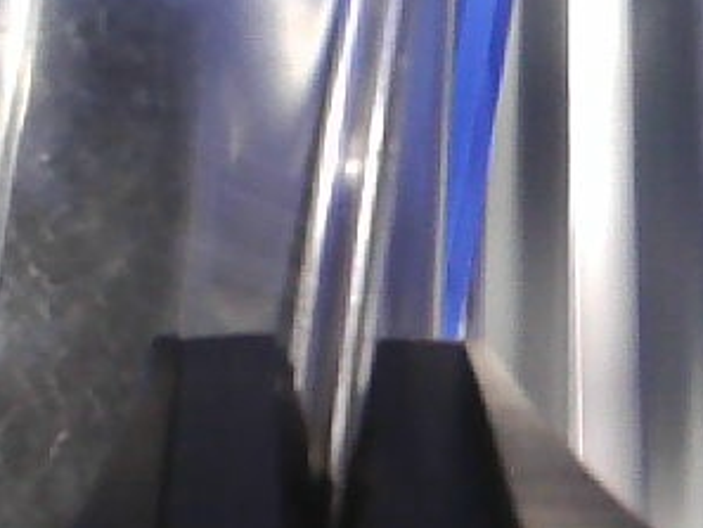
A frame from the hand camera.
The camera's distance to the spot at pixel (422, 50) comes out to 20.9 centimetres.
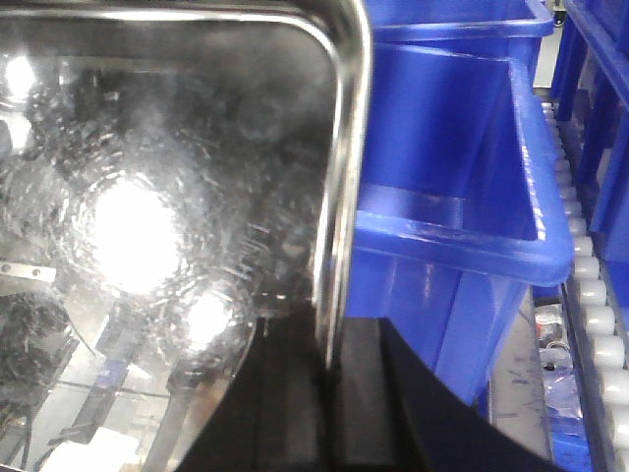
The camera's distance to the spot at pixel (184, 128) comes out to 17.1 centimetres.
